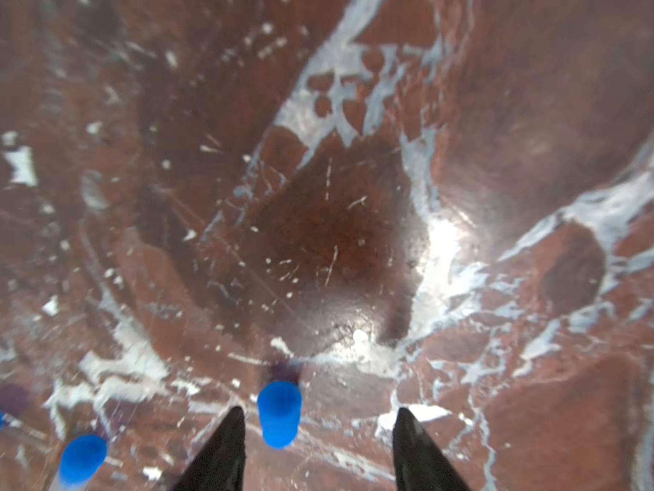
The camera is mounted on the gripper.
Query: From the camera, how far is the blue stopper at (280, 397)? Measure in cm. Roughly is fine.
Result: Approximately 11 cm.
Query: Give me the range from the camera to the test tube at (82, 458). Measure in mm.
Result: That's 131 mm.
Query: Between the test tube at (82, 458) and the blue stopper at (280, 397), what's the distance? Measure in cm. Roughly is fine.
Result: About 10 cm.
